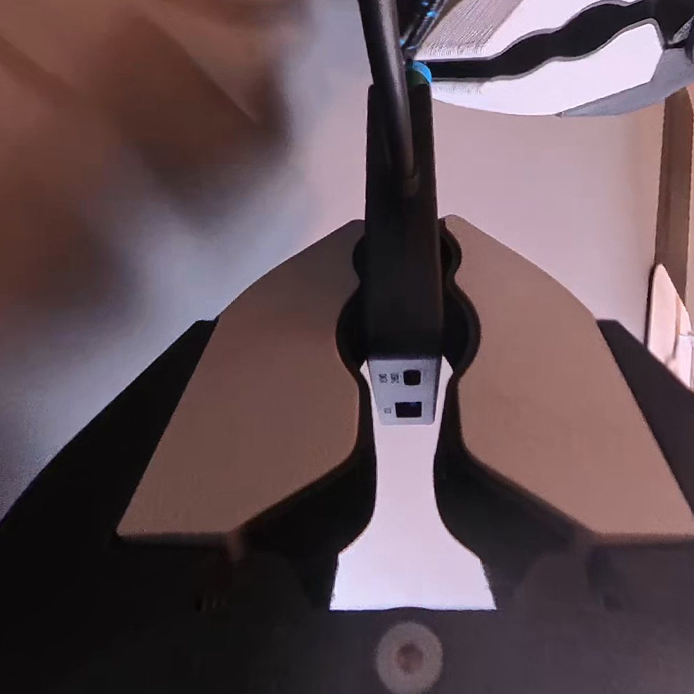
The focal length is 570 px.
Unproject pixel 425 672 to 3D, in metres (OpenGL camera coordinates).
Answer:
(0.008, -0.028, -0.055)

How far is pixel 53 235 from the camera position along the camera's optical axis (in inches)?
4.68

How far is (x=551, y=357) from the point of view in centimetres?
8.6

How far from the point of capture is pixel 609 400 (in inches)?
3.08

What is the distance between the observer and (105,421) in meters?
0.083

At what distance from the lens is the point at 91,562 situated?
2.70 inches

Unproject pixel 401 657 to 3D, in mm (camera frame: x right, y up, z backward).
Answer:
(6, -28, -57)

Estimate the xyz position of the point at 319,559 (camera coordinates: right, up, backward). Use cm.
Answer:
(-0.3, -2.7, -8.0)

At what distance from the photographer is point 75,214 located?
0.121 m

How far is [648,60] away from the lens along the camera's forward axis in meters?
0.171

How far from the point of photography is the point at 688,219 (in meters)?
0.581

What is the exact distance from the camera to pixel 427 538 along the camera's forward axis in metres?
0.224
